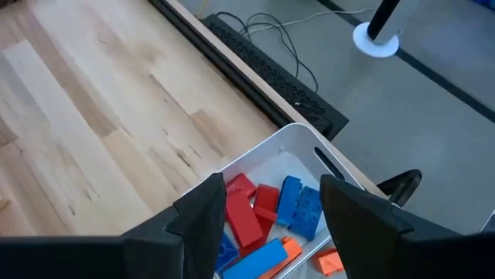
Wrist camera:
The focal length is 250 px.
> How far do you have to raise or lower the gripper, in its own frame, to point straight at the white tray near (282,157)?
Move 10.3 centimeters down.
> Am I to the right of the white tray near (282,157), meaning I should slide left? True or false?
false
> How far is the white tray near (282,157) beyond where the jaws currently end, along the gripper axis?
About 25.5 centimeters.
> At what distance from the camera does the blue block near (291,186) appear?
Around 33.4 centimeters.
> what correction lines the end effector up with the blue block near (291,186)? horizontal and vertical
Translate 4.3 centimeters right and 11.8 centimeters down.
